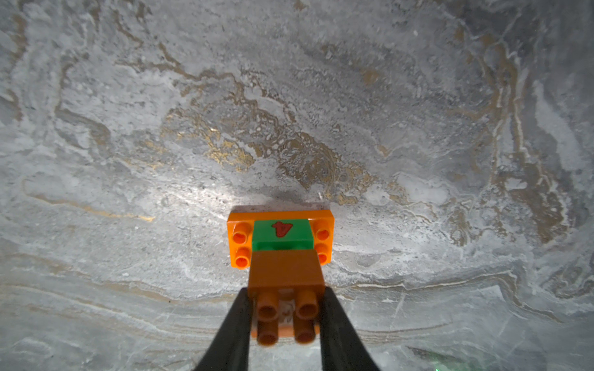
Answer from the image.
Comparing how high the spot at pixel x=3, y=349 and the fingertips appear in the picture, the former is lower.
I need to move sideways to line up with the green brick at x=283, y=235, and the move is 0.3cm to the left.
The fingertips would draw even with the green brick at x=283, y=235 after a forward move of 2.3cm.
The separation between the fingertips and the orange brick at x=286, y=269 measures 1.7cm.
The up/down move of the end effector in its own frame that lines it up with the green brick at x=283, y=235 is 1.6cm up.
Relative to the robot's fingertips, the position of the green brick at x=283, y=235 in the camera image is higher.
